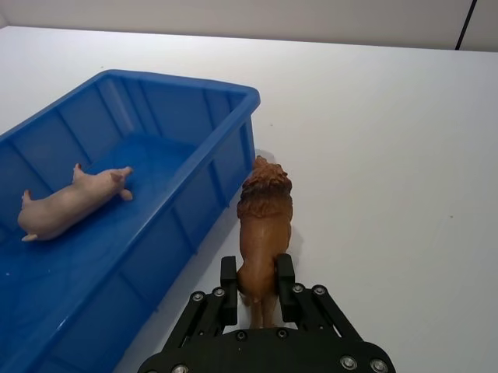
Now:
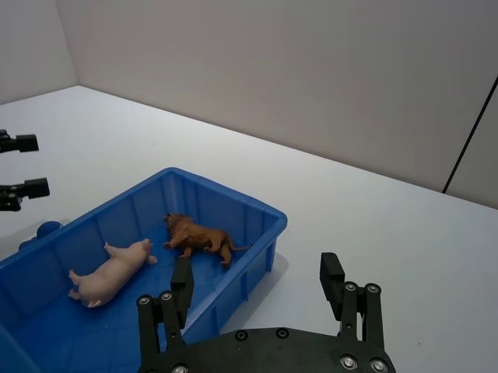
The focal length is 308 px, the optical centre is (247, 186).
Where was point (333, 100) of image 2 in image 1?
out of view
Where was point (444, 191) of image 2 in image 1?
[457, 48]
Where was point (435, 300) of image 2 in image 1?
[463, 164]
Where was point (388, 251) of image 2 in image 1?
[397, 123]
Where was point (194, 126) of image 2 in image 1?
[147, 40]
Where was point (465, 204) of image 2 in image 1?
[486, 56]
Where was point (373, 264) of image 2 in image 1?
[380, 140]
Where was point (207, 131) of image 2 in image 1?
[163, 42]
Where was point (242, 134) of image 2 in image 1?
[204, 37]
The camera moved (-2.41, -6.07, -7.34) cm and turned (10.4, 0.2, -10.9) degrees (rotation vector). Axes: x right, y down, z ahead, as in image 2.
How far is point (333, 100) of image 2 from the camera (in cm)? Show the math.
Match in image 1: out of view, so can't triangulate
Depth by eye ≈ 52.6 cm
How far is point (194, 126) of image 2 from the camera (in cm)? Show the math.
Match in image 1: (147, 40)
Lens distortion: small
Corrected for the turn = (147, 40) rotated by (-10.4, -0.2, 10.9) degrees = (175, 88)
Parallax in y = 88 − 126 = -38 px
Pixels from centre = 88 − 186 = -98 px
Depth = (focal length × move down − pixels from centre × move ahead) / parallax = (308 × (-6.07) − (-98) × (-7.34)) / (-38) = (-1869.56 − 719.32) / (-38) = -2588.88 / (-38) = 68.1 cm
